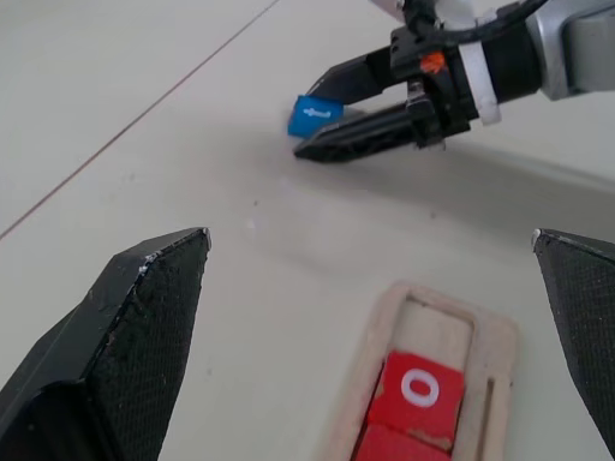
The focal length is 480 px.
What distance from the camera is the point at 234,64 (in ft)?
1.044

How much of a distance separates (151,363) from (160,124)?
0.224 m

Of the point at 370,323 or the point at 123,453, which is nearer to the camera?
the point at 123,453

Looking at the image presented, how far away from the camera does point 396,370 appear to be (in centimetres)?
18.5

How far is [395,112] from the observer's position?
233mm

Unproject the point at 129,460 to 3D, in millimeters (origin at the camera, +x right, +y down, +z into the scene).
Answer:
(-25, 32, 68)

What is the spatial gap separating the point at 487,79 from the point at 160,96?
0.186 metres

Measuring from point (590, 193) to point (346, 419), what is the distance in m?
0.194

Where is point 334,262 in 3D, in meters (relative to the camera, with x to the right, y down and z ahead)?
(0.013, 0.015, 0.220)

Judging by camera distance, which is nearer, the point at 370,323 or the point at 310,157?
the point at 370,323

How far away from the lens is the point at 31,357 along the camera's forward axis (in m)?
0.063

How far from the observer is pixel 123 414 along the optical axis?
0.066 meters

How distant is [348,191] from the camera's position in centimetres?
25.4

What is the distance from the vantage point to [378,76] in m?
0.266

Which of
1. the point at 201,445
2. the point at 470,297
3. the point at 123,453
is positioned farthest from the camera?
the point at 470,297

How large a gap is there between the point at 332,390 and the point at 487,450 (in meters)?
0.059

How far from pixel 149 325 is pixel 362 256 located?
15.9 centimetres

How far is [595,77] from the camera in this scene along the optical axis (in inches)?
8.09

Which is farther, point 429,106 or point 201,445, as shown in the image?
point 429,106

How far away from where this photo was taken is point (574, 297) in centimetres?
8.3

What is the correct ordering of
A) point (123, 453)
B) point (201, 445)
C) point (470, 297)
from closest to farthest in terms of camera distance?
point (123, 453) < point (201, 445) < point (470, 297)

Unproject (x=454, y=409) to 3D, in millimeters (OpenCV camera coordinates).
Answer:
(55, 67, 175)
